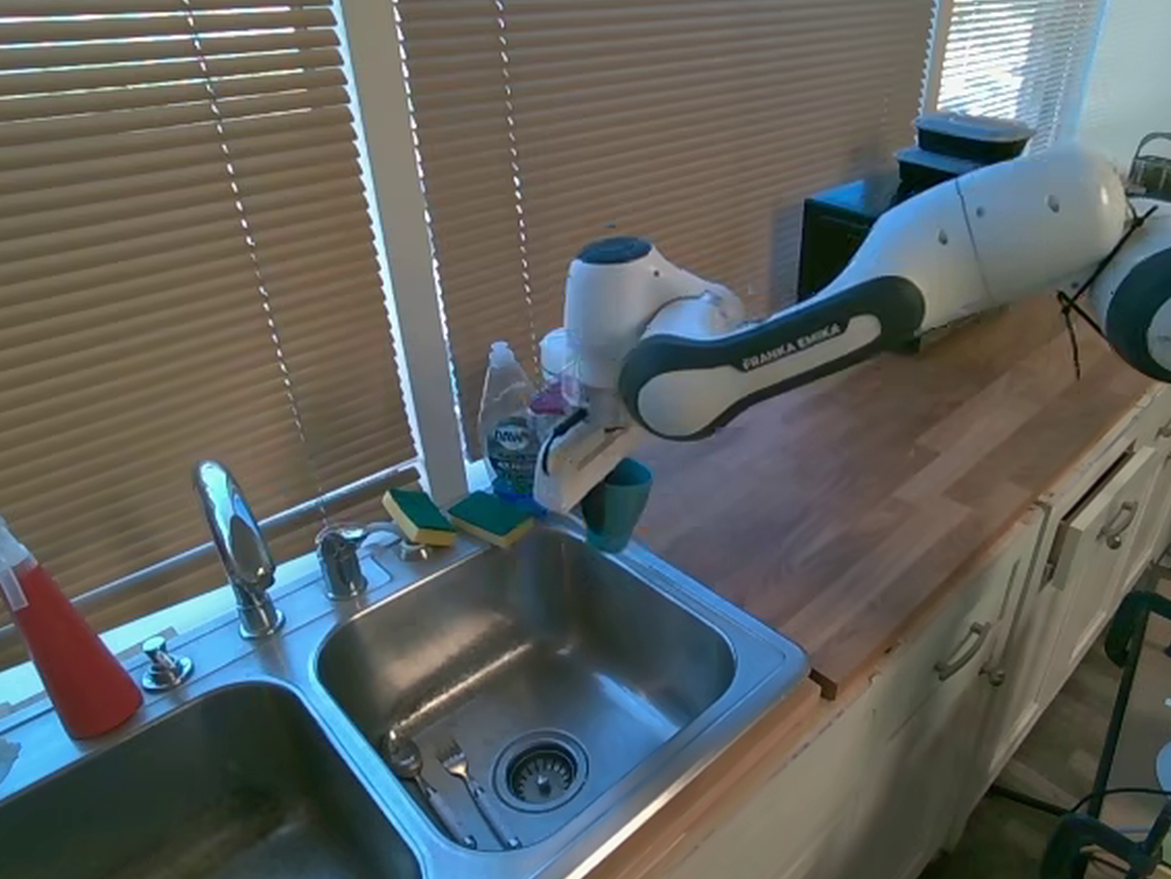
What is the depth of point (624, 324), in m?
0.77
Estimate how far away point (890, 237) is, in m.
0.68
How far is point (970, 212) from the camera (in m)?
0.65
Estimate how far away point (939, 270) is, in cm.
66.2
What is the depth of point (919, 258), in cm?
66.0
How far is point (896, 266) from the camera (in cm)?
66.0
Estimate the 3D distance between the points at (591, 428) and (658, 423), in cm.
14.1
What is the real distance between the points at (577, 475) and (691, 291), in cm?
21.8
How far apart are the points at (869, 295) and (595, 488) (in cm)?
38.5
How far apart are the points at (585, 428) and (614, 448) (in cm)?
6.7
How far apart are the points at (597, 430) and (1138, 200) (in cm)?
51.9
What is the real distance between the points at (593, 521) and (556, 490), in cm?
14.4
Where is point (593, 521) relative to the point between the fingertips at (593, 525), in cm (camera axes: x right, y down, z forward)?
0.1, -0.7, -1.8
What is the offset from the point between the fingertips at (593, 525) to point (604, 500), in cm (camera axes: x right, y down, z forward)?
1.4, -3.2, -3.2
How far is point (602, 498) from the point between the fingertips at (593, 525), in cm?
5.4
